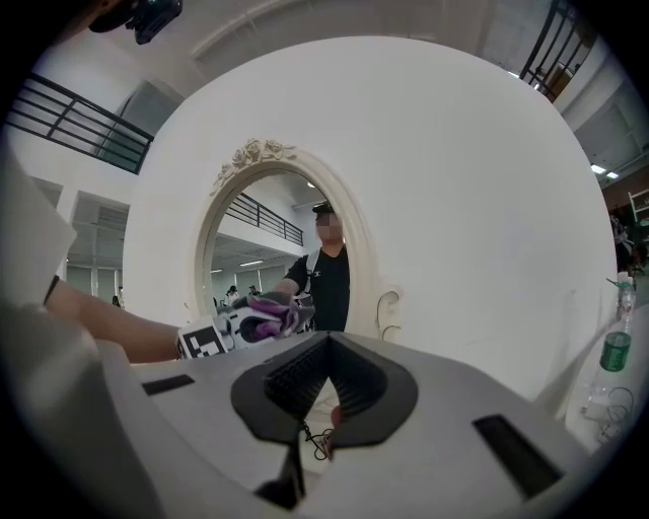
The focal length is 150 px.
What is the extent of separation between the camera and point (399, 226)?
0.254 m

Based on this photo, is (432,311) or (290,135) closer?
(432,311)

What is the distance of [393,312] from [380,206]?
191 millimetres

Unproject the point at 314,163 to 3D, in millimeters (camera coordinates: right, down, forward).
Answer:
(-26, -207, 303)

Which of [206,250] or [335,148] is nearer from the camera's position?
[335,148]

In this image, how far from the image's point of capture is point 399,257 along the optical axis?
25.0 cm

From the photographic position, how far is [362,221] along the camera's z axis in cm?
26.9

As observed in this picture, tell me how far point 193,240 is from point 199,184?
0.211 metres

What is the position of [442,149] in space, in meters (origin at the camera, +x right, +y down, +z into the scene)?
(0.248, -0.234, 0.241)

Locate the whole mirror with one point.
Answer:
(275, 234)

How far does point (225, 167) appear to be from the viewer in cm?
36.6

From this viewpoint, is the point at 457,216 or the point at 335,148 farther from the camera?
the point at 335,148

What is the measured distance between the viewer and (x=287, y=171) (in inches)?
13.93

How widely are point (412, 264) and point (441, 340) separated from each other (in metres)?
0.153

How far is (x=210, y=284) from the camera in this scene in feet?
1.368

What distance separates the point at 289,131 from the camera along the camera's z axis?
1.095ft

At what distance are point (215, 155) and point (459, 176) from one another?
2.362ft

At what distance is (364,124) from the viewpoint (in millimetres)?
287
